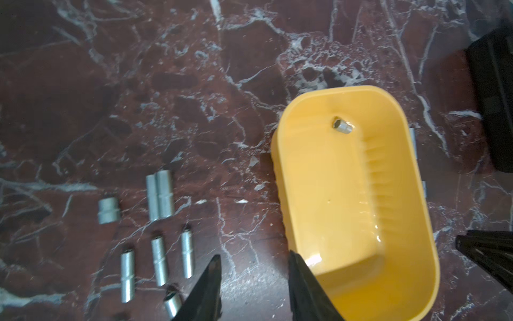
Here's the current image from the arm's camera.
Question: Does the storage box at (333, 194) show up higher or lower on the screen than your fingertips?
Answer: higher

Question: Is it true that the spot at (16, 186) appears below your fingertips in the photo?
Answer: no

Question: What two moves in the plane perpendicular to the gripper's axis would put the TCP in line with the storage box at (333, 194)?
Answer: right: 10.7 centimetres and down: 6.5 centimetres

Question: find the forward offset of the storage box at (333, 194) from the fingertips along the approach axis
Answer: 14.1 centimetres

